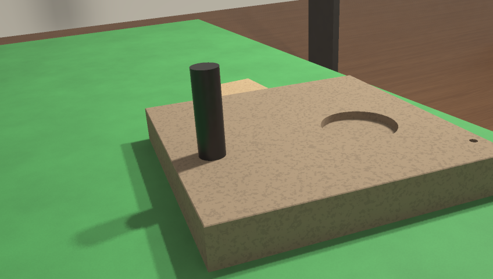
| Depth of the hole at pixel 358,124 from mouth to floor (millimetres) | 6 |
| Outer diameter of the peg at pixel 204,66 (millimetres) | 18 |
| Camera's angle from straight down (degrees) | 66 |
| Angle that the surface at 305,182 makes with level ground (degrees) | 0 |
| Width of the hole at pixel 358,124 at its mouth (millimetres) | 53 |
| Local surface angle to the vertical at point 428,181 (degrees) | 0 |
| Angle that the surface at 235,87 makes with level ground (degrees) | 0 |
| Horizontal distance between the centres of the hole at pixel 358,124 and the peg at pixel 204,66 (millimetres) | 107 |
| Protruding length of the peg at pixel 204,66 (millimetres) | 57 |
